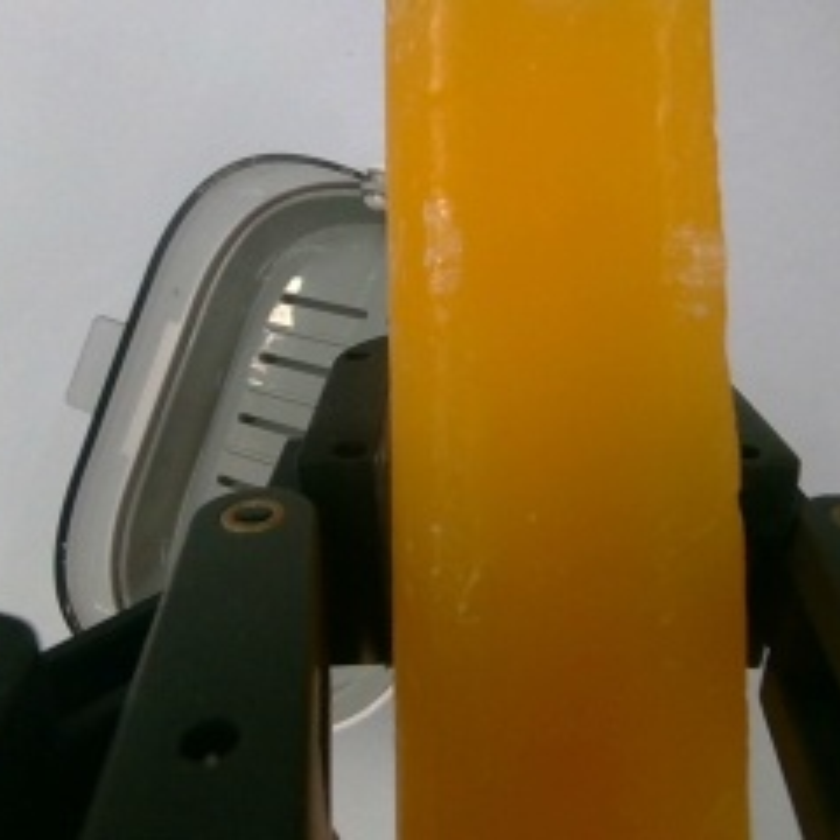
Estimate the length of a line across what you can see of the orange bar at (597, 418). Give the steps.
Real span ≈ 3.4 cm
Edges: (395, 422), (734, 416)
Span in pixels = √((734 − 395)² + (422 − 416)²) = 339 px
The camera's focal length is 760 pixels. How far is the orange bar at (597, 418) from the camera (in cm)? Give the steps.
Depth = focal length × real span ÷ span in pixels = 760 × 3.4 ÷ 339 = 7.6 cm
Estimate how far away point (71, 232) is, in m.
0.233
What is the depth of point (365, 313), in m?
0.191
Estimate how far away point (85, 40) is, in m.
0.243
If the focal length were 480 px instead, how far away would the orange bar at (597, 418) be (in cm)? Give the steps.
Depth = focal length × real span ÷ span in pixels = 480 × 3.4 ÷ 339 = 4.8 cm
